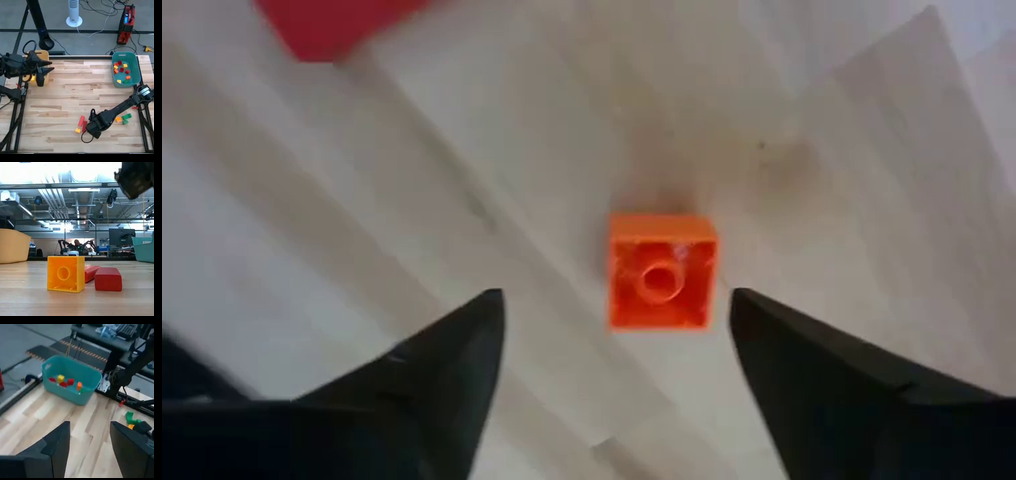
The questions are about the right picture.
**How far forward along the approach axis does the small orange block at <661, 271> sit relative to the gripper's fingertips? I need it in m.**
About 0.028 meters.

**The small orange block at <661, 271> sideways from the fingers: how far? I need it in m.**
0.012 meters right to line up with the small orange block at <661, 271>.

